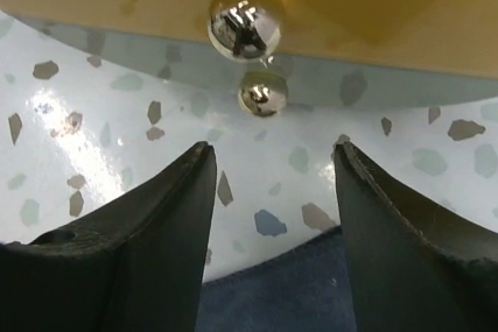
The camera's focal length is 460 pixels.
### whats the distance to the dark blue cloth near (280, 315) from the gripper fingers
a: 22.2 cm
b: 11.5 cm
b

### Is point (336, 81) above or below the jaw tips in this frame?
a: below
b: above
b

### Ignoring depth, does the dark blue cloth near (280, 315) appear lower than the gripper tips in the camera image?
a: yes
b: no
a

